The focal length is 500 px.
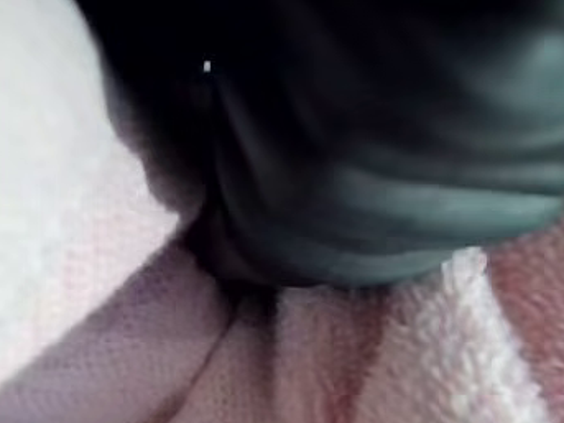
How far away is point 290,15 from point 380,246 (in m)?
0.040

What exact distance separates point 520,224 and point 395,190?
0.081 ft

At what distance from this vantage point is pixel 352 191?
0.082 m

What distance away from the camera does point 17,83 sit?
0.082m

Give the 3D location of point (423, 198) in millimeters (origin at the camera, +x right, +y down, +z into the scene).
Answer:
(22, -2, 83)

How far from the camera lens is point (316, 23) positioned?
0.235ft

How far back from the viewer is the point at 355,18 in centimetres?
6.9

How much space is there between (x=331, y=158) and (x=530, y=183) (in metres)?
0.032

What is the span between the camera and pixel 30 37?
83 mm

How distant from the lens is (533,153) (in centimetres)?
7.6

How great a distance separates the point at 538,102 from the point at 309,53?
0.099 feet

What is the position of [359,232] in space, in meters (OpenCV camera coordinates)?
(0.013, 0.004, 0.088)

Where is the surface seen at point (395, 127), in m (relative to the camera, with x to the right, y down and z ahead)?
(0.015, -0.011, 0.072)

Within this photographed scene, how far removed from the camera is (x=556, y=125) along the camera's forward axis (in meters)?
0.072

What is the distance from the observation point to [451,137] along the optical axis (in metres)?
0.072

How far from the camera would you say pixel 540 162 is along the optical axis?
3.07 inches
